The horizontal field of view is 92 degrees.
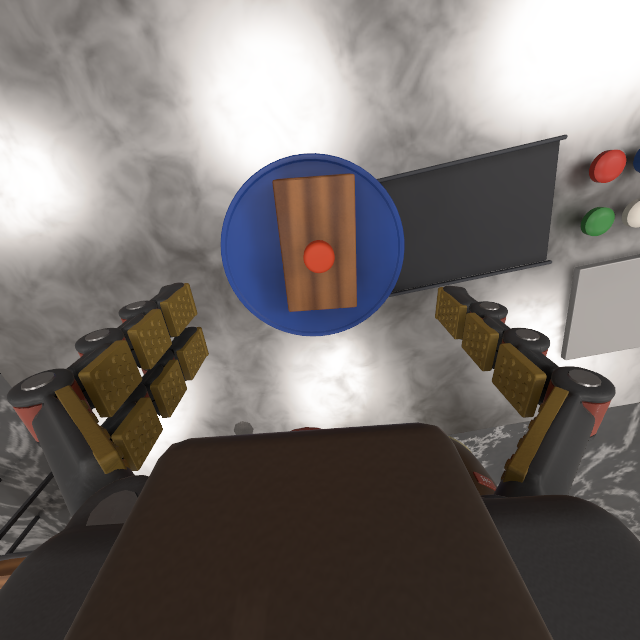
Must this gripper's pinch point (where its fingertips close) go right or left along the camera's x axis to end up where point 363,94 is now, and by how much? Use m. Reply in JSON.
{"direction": "right", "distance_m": 0.051}

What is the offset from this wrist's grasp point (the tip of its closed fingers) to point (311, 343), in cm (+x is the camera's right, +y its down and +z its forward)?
(-1.2, 4.3, 32.7)

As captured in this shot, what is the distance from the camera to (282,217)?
0.940 ft

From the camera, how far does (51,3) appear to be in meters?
0.313

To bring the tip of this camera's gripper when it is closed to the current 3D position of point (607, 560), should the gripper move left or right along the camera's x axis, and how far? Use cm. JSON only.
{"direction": "right", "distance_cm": 3.7}

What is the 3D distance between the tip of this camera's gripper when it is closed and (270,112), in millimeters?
308

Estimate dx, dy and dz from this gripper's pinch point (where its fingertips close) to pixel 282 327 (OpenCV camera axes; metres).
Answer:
(-0.045, 0.014, 0.212)

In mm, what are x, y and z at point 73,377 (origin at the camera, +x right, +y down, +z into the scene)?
(-73, 17, 91)

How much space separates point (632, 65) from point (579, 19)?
0.277 ft

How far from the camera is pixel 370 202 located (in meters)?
0.320

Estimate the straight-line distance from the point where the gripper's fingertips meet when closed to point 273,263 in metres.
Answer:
0.194

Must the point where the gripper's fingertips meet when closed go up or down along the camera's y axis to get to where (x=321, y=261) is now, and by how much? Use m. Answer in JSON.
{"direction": "up", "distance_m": 0.047}

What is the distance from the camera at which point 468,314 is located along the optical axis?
0.441 ft

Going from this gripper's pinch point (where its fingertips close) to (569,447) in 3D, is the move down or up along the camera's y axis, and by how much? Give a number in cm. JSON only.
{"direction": "down", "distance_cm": 3.6}

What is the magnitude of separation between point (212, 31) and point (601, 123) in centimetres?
46.0

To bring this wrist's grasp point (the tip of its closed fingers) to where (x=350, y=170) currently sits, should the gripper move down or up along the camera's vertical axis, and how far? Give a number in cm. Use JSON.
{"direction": "up", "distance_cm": 14.5}

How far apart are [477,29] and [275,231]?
30.6cm

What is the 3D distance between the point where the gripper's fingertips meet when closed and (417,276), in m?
0.306

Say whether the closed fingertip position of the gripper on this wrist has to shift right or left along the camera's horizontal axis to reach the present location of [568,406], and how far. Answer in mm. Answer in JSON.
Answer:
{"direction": "right", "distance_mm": 69}

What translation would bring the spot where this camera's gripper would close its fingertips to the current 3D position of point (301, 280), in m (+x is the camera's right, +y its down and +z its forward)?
(-0.018, -0.036, 0.145)
